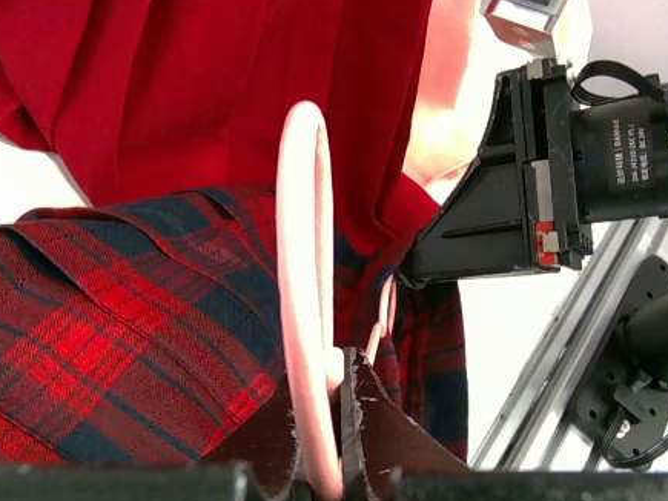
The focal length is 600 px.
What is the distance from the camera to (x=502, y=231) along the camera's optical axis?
0.297 meters

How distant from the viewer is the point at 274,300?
0.945ft

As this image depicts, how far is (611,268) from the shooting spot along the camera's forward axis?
509mm

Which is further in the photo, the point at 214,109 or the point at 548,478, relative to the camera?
the point at 214,109

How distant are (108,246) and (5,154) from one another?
0.530 feet

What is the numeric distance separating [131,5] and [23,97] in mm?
101

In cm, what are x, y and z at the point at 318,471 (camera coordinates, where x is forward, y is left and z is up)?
(8.0, 0.2, -3.0)

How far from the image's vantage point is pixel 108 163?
1.138 feet

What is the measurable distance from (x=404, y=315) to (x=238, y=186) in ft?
0.402

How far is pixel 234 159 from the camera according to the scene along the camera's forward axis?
0.385m

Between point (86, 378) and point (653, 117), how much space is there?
254 mm

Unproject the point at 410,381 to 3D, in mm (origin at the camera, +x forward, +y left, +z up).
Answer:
(334, -43, -74)

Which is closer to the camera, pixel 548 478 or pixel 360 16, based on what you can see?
pixel 548 478

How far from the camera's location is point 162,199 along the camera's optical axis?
0.310 metres

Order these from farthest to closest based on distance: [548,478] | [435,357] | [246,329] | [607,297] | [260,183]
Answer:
[607,297], [260,183], [435,357], [246,329], [548,478]

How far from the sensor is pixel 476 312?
443 mm

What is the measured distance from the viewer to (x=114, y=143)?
0.337 metres

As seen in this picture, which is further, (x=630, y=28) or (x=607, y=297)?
(x=630, y=28)

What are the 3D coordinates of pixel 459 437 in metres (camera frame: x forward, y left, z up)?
(0.312, -0.067, -0.099)

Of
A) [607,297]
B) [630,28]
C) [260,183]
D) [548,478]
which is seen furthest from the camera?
[630,28]

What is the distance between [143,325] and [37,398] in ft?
0.154

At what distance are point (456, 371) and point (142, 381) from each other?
0.571 ft

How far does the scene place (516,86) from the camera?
28.7cm
